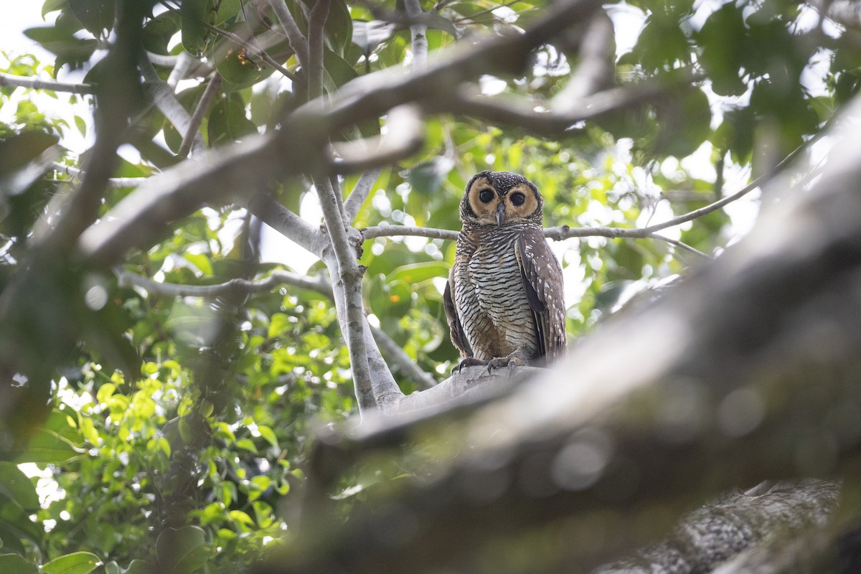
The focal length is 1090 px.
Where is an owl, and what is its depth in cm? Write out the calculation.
Location: (504, 278)
Opposite edges: (499, 171), (509, 366)
Size in pixels = √((509 − 499)² + (366 − 171)²) = 195 px
Real size ≈ 38.0 cm
Distance from the camera = focal length × real size / size in pixels = 1090 × 38.0 / 195 = 212.4 cm
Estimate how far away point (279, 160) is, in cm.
93.4
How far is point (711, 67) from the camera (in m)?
1.06
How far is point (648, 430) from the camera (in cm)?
86.2
